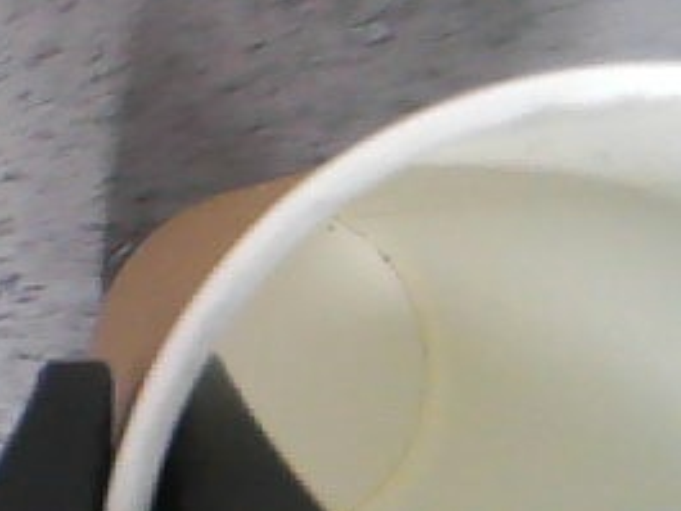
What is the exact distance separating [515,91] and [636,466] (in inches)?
3.20

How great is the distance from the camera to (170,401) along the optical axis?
0.341ft

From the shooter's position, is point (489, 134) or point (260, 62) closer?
point (489, 134)

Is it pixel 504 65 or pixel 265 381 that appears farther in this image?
pixel 504 65

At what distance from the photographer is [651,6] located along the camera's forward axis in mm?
261

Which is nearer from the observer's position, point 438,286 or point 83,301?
point 438,286

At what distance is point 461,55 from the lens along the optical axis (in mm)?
255

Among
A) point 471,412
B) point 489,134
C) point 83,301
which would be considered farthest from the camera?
point 83,301

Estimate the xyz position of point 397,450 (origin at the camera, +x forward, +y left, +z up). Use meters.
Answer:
(0.214, -0.008, -0.031)

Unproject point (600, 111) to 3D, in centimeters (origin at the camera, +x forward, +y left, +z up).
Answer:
(10.2, -1.9, 1.1)

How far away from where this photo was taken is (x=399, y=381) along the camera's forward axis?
215 mm

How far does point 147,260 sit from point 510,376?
7.1cm

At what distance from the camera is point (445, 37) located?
0.835 ft

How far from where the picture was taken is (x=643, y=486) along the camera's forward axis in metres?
0.17

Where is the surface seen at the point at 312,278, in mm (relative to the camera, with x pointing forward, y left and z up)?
(213, 5, -4)

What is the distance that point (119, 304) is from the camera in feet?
0.73

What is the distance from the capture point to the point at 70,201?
241 millimetres

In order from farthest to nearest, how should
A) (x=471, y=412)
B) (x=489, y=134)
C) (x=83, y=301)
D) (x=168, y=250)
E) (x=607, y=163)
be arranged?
(x=83, y=301), (x=168, y=250), (x=471, y=412), (x=607, y=163), (x=489, y=134)

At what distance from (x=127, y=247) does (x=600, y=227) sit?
108 millimetres

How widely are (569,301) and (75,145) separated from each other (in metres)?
0.11

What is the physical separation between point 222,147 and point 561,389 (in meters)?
0.09

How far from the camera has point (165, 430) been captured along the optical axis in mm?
102

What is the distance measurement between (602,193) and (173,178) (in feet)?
0.36
